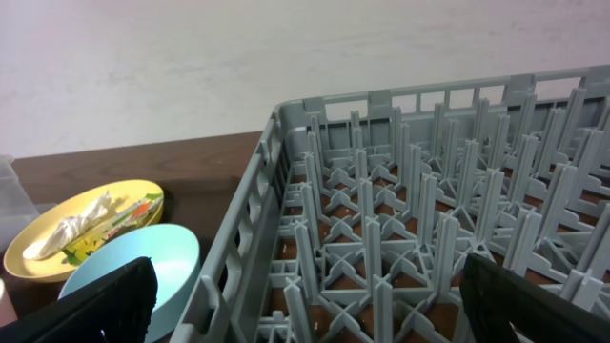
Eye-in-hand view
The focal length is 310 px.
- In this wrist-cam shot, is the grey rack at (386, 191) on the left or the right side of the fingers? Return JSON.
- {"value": "right"}
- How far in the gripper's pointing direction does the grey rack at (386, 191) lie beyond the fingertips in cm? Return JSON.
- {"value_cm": 25.1}
